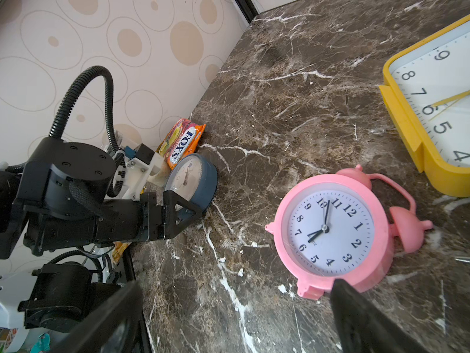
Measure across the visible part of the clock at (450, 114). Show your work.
Physical size ≈ 15.6 cm
Opposite edges: (450, 24), (450, 195)
Size in the image = 195 − 24 = 171 px
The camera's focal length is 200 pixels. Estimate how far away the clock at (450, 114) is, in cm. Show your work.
Depth = focal length × physical size / size in the image = 200 × 15.6 / 171 = 18.2 cm
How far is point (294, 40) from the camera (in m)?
0.422
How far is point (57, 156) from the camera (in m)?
0.190
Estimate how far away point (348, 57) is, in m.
0.312
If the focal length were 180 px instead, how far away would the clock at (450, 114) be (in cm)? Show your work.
Depth = focal length × physical size / size in the image = 180 × 15.6 / 171 = 16.4 cm
